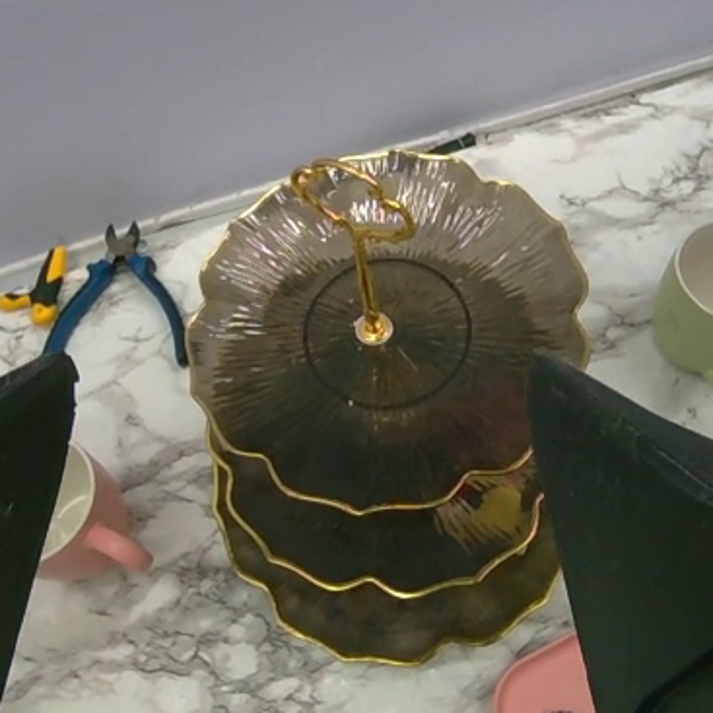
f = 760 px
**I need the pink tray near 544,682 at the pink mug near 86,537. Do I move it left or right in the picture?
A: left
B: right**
A

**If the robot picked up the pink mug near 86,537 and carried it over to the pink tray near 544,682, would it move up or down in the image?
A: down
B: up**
A

